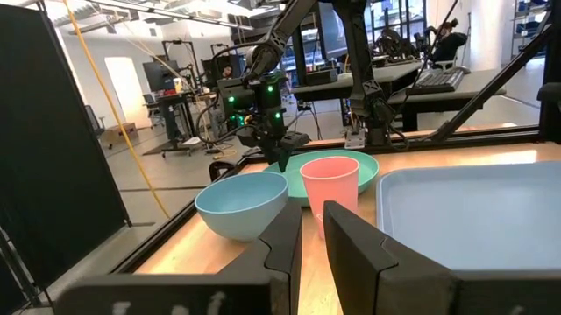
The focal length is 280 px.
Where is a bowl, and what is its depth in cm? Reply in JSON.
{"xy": [242, 201], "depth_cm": 52.5}
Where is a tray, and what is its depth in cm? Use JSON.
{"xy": [472, 214], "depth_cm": 42.1}
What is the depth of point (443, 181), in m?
0.532
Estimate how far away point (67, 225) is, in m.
2.188
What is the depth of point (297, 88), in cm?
135.1
